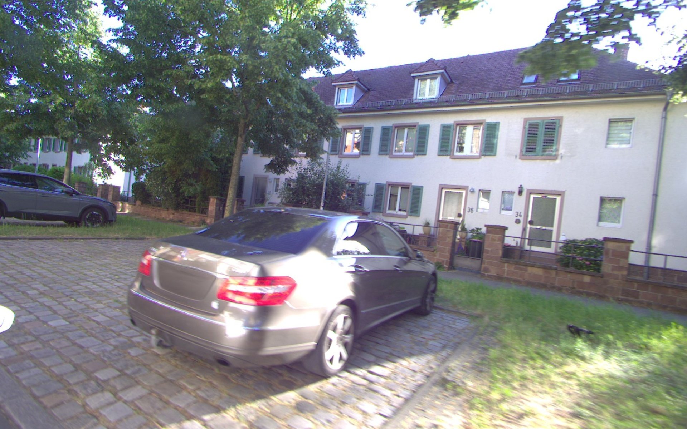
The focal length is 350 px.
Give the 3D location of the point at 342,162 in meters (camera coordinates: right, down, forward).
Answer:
(-0.12, -3.10, 18.37)

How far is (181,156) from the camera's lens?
12137 millimetres

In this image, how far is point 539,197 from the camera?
45.1ft

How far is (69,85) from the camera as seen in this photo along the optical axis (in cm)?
1007

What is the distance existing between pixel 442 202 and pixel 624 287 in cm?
769

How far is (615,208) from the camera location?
41.5 feet

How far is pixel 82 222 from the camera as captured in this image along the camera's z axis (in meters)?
11.8

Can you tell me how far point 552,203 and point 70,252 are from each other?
1512cm

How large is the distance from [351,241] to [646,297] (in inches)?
361

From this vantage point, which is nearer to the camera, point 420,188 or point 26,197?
point 26,197

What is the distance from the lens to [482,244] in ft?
43.6

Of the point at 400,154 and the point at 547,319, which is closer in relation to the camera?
the point at 547,319

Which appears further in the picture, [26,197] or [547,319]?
[26,197]

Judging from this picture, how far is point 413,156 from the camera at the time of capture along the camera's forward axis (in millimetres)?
16346

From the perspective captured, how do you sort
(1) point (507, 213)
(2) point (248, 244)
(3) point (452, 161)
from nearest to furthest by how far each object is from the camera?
(2) point (248, 244)
(1) point (507, 213)
(3) point (452, 161)

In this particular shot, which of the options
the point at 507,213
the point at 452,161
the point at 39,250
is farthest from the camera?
the point at 452,161

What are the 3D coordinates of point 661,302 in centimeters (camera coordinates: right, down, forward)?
(771, 184, 860)

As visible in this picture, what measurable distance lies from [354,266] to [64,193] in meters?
12.1

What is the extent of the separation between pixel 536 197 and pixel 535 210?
0.50m

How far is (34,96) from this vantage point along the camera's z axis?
16.7 m

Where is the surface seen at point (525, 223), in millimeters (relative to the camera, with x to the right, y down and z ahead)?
(7033, -35, 13805)

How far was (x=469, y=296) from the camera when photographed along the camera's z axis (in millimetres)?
6998

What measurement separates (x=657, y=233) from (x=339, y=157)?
13.2 meters
